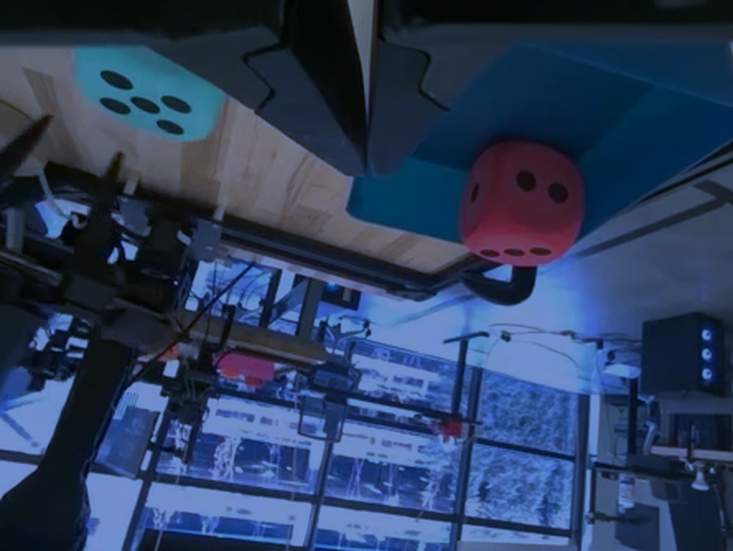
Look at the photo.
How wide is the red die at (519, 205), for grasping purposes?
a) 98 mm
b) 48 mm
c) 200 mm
a
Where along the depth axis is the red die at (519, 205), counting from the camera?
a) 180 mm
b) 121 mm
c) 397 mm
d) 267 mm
c
